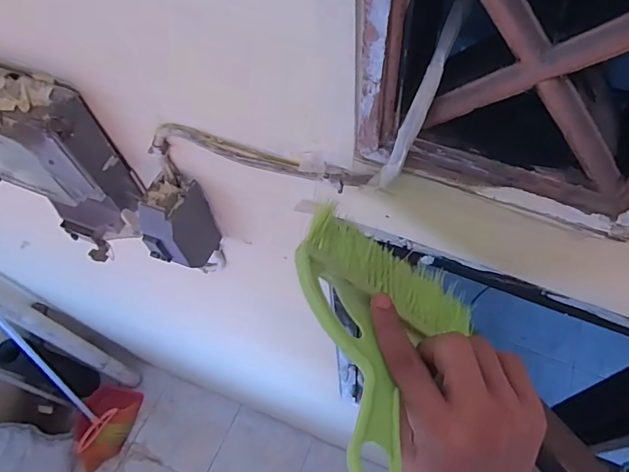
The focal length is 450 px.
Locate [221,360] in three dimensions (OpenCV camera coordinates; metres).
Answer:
(-0.487, 0.669, 2.453)

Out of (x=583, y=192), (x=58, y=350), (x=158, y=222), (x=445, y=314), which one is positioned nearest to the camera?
(x=583, y=192)

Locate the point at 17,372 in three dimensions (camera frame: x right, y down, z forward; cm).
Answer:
(-133.5, 62.3, 216.5)

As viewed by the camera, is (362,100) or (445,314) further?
(445,314)

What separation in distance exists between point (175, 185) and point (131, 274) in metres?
1.898

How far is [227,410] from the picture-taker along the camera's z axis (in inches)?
96.18

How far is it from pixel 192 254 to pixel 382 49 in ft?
1.174

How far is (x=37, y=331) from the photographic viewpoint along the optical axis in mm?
2195

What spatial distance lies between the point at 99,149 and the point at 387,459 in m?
0.417

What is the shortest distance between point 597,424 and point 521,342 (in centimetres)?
183.9

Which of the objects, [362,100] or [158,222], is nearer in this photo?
[362,100]

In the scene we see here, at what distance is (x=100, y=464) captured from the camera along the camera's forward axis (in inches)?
95.27

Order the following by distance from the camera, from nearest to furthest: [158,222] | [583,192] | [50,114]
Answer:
1. [583,192]
2. [50,114]
3. [158,222]

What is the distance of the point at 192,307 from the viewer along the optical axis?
7.799ft

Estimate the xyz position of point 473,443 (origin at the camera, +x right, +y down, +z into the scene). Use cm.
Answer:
(8.7, 11.3, 23.6)

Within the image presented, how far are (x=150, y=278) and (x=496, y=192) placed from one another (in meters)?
2.177

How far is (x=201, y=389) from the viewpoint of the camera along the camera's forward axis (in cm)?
246.5

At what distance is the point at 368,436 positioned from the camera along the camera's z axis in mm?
231

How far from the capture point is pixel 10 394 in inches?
88.86

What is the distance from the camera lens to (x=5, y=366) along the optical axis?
2091 millimetres

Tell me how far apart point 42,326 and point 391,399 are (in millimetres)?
2380

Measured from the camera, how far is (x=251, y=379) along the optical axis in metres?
2.443
